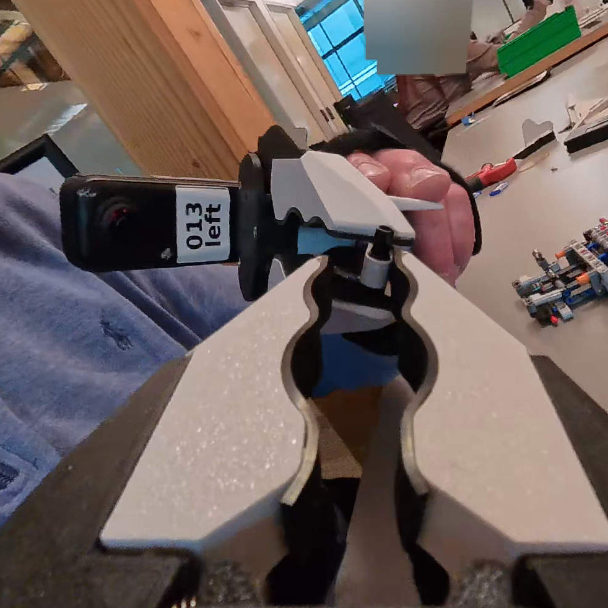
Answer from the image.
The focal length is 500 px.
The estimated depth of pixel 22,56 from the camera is 398.4 cm.
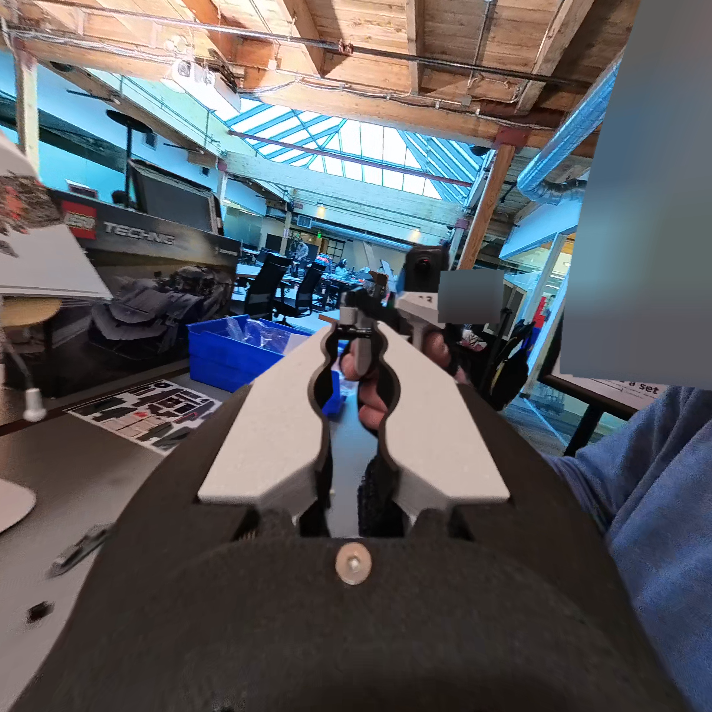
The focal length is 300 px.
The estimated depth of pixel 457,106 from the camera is 352.2 cm.
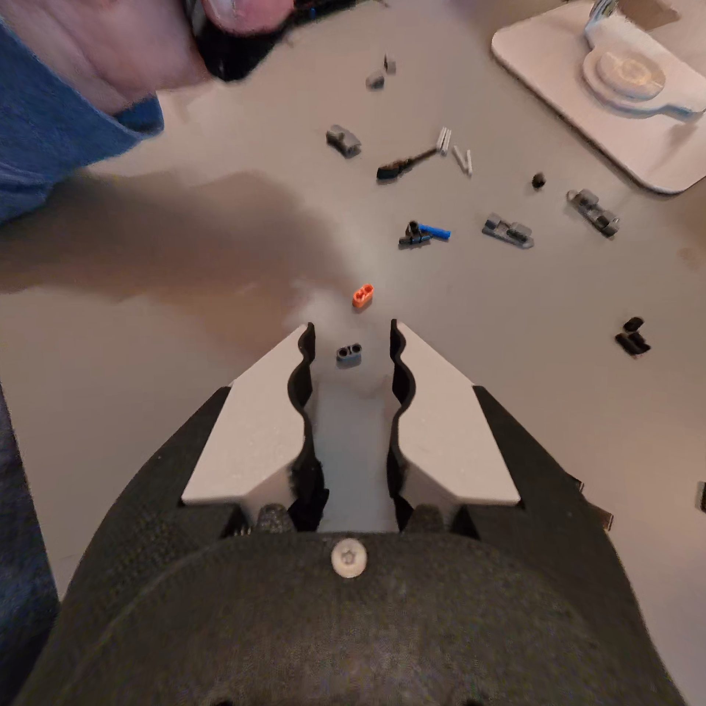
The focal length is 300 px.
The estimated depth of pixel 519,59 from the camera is 27.9 cm.
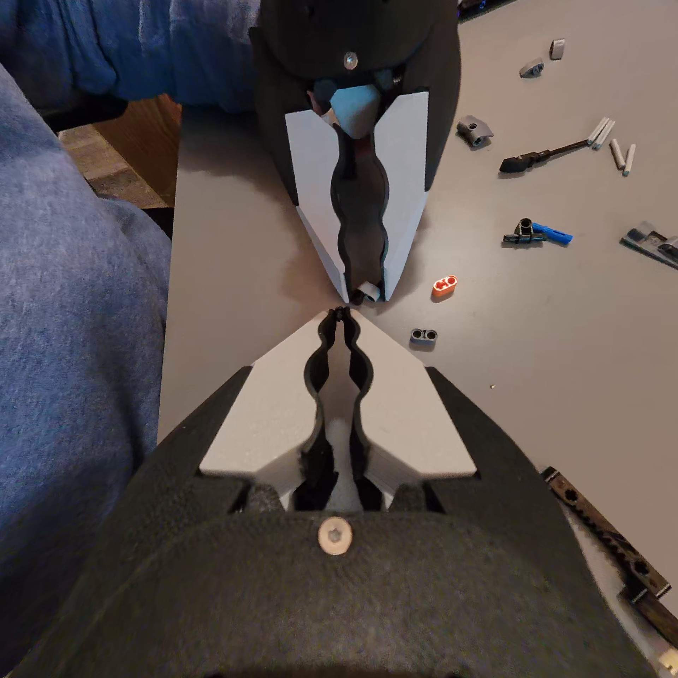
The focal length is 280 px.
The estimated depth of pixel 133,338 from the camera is 18.9 cm.
